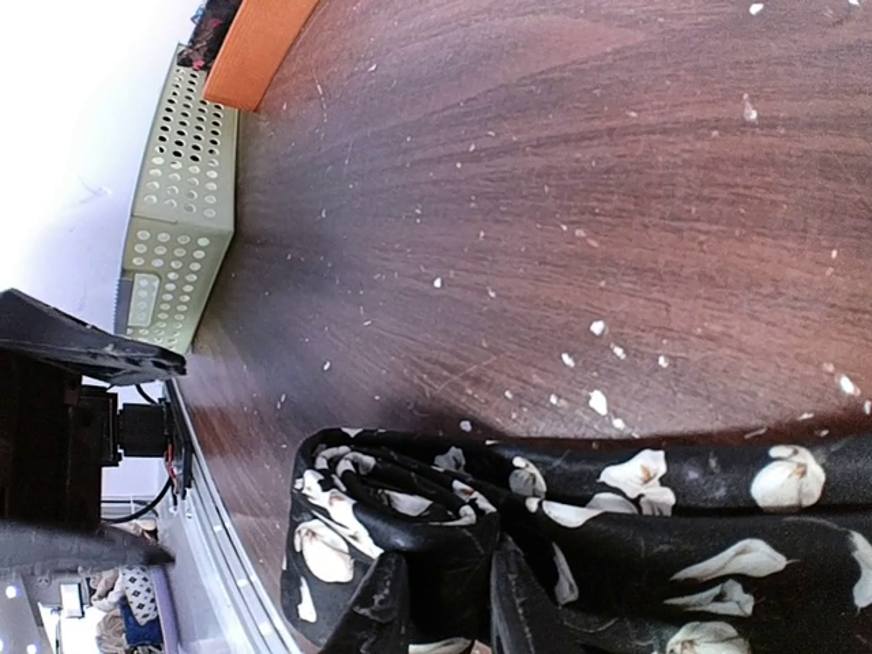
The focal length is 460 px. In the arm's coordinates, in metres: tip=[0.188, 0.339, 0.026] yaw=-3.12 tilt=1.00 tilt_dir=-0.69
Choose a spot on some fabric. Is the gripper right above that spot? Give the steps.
Fabric: at (431, 545)
Spot straight below the gripper: (449, 573)
Offset right in the picture ≈ 0.006 m (measured in the arm's xy plane; from this camera angle, the point appears left of the landing spot)
Offset up in the picture ≈ 0.011 m
Picture right, in the arm's axes = (cos(yaw), sin(yaw)) = (cos(-3.12), sin(-3.12)) = (-1.000, -0.022)
Picture up, in the arm's axes = (-sin(yaw), cos(yaw)) = (0.022, -1.000)
Move = offset right × picture right + offset up × picture up = 0.006 × (-1.000, -0.022) + 0.011 × (0.022, -1.000) = (-0.006, -0.011) m
Goal = tip + move = (0.188, 0.339) + (-0.006, -0.011) = (0.182, 0.328) m
Distance to move = √((-0.006)² + (-0.011)²) = 0.013 m
Lined up (within 0.02 m)? 0.013 < 0.02, so yes
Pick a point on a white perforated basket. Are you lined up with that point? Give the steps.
White perforated basket: at (180, 230)
Spot straight below the gripper: (449, 573)
Offset right in the picture ≈ -0.253 m
Offset up in the picture ≈ 0.159 m
Picture right, in the arm's axes = (cos(yaw), sin(yaw)) = (cos(-3.12), sin(-3.12)) = (-1.000, -0.022)
Picture up, in the arm's axes = (-sin(yaw), cos(yaw)) = (0.022, -1.000)
Move = offset right × picture right + offset up × picture up = -0.253 × (-1.000, -0.022) + 0.159 × (0.022, -1.000) = (0.256, -0.153) m
Goal = tip + move = (0.188, 0.339) + (0.256, -0.153) = (0.444, 0.186) m
Distance to move = √(0.256² + (-0.153)²) = 0.298 m
Lined up (within 0.02 m)? 0.298 ≥ 0.02, so no
